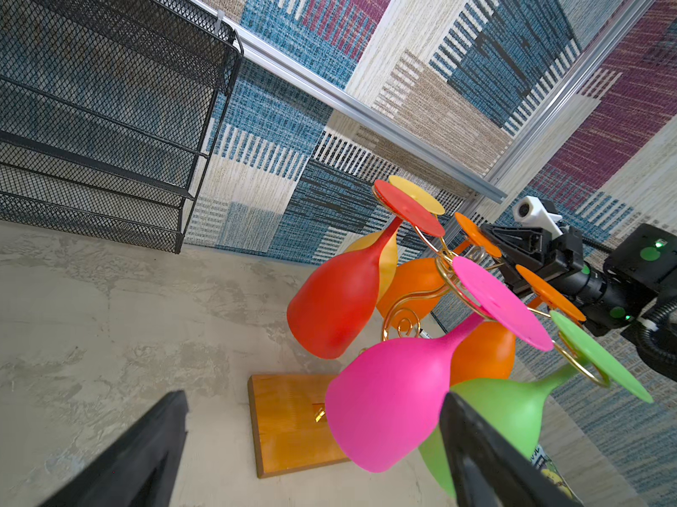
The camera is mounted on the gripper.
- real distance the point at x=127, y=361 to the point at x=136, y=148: 31.8 centimetres
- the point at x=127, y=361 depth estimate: 36.0 centimetres
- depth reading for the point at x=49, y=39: 33.4 centimetres
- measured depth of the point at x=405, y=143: 59.4 centimetres
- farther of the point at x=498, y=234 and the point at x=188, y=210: the point at x=188, y=210
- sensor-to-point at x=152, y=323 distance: 41.5 centimetres
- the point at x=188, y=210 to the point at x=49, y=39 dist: 29.1 centimetres
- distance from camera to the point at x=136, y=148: 44.5 centimetres
